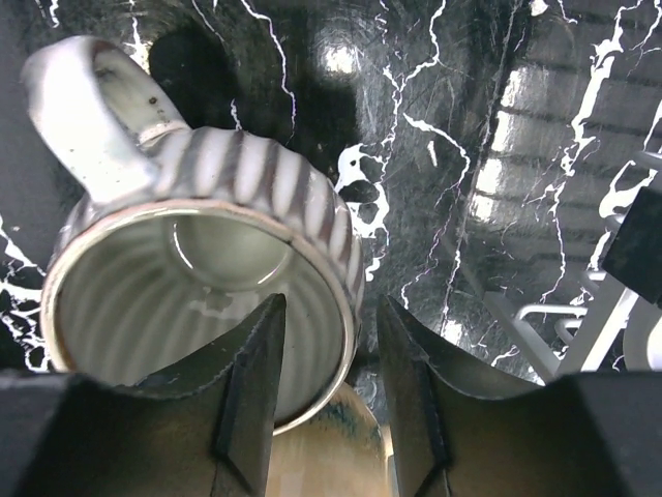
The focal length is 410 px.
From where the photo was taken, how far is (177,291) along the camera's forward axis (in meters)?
0.171

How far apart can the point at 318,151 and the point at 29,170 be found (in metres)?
0.116

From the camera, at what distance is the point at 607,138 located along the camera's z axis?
17.9cm

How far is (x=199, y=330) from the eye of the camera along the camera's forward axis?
6.54 inches

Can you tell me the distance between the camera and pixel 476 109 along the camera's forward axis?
0.548 feet

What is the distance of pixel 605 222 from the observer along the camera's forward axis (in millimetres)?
200

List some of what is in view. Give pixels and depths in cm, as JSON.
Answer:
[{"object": "cup", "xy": [229, 167], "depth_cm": 10.6}]

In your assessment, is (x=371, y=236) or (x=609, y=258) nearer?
(x=609, y=258)

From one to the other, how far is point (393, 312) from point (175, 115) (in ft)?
0.320

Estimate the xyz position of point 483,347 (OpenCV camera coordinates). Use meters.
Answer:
(0.085, 0.054, 0.232)

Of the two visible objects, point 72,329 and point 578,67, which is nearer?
point 72,329

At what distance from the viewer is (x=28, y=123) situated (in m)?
0.152

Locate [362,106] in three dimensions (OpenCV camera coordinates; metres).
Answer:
(0.011, -0.059, 0.162)

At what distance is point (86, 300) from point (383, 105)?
12.6 centimetres

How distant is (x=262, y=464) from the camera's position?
103 millimetres

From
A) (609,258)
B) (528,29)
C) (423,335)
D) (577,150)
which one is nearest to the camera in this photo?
(423,335)

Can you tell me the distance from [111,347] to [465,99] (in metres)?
0.160

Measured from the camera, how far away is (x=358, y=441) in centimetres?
16.9
